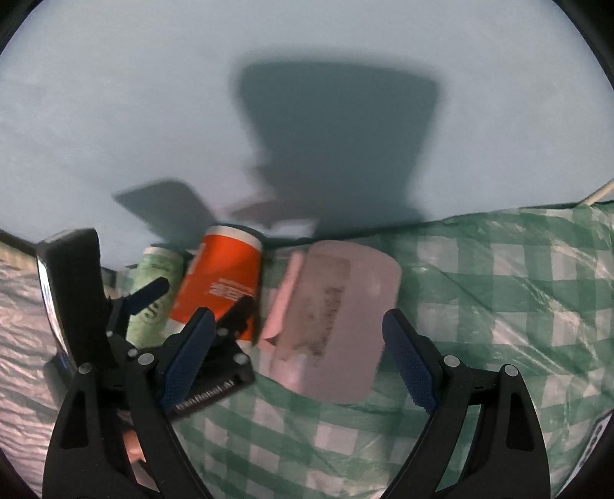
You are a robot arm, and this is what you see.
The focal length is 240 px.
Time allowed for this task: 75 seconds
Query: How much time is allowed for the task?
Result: The time allowed for the task is 75 seconds.
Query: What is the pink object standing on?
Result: A checked cloth
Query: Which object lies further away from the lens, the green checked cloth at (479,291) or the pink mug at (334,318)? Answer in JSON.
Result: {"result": "green checked cloth"}
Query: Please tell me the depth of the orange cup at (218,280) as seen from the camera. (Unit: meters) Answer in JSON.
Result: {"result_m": 0.172}
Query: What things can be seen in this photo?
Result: A pink mug, an orange cup, a green cup, a green and white checked cloth, a pale wall with shadows and a black gripper are in view.
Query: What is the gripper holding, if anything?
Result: Nothing
